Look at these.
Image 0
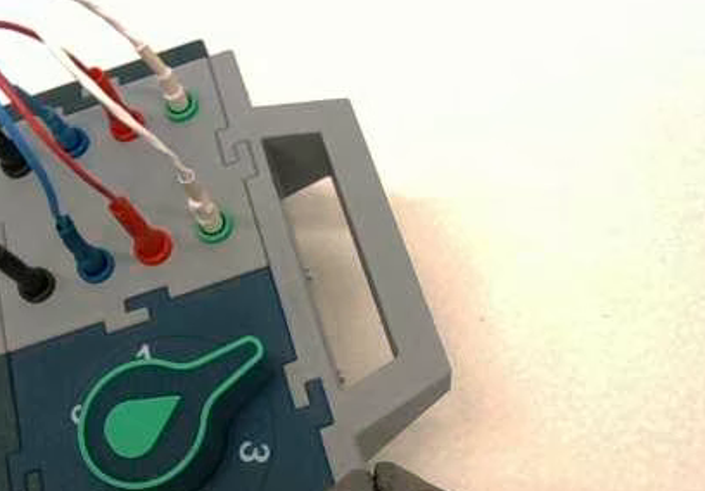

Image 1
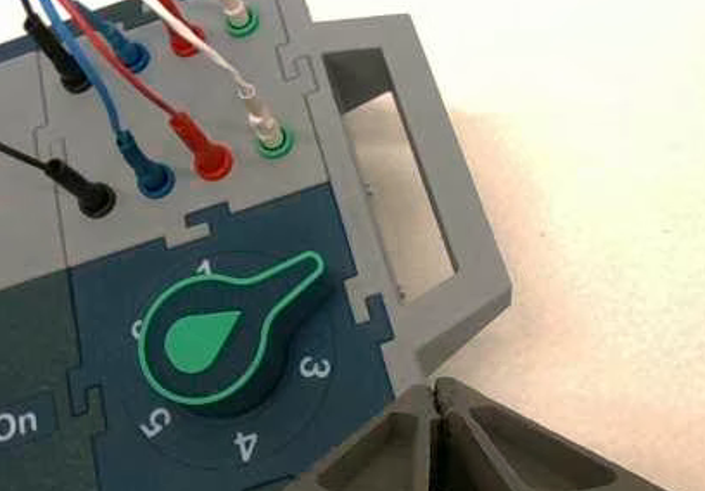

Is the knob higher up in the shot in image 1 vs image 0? yes
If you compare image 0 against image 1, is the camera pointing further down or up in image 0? up
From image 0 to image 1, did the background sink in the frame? no
